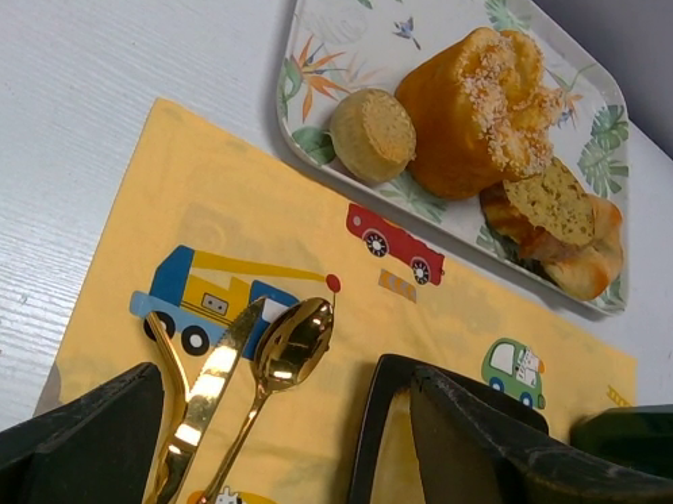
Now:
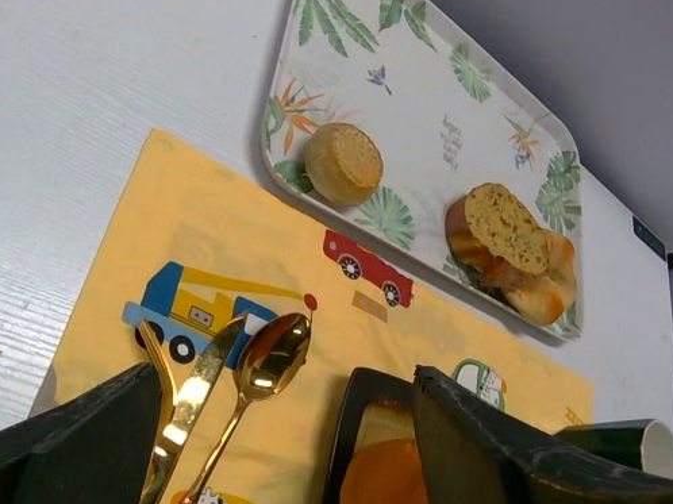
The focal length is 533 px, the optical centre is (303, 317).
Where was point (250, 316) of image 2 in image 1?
[268, 302]
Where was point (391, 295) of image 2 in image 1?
[420, 272]
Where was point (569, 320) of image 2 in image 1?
[613, 293]
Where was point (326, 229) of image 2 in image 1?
[349, 202]
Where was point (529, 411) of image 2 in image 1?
[567, 392]
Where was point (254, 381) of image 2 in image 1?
[273, 373]
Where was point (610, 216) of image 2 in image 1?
[659, 176]
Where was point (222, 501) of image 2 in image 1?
[241, 501]
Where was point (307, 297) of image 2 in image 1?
[329, 279]
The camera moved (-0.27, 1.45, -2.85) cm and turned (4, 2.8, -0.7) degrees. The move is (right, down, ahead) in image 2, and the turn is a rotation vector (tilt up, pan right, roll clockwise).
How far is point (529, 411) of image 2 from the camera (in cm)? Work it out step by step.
Same point in image 1: (567, 392)
Lens distortion: small
Corrected for the turn = (567, 392) rotated by (-4, -2.8, 0.7) degrees = (537, 431)
Shift in y = 431 - 411 = 20 px
Pixels from centre = 431 - 317 = 114 px
Depth = (focal length × move down - pixels from centre × move ahead) / shift = (533 × 1.45 - 114 × (-2.85)) / 20 = (772.85 - (-324.9)) / 20 = 1097.75 / 20 = 54.9 cm
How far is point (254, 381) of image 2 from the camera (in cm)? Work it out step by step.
Same point in image 1: (273, 373)
Lens distortion: small
Corrected for the turn = (273, 373) rotated by (-4, -2.8, 0.7) degrees = (245, 411)
Shift in y = 411 - 381 = 30 px
Pixels from centre = 411 - 317 = 94 px
Depth = (focal length × move down - pixels from centre × move ahead) / shift = (533 × 1.45 - 94 × (-2.85)) / 30 = (772.85 - (-267.9)) / 30 = 1040.75 / 30 = 34.7 cm
